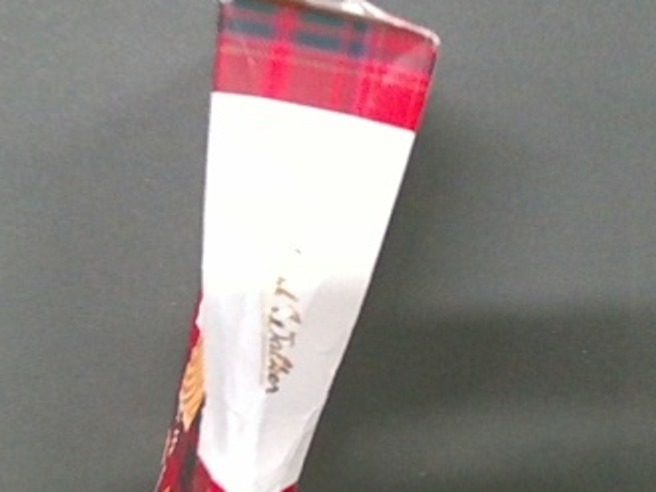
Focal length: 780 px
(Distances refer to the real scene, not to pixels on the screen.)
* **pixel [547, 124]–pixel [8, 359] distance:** 0.190 meters
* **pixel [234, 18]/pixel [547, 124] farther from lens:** pixel [547, 124]
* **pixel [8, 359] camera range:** 0.252 meters
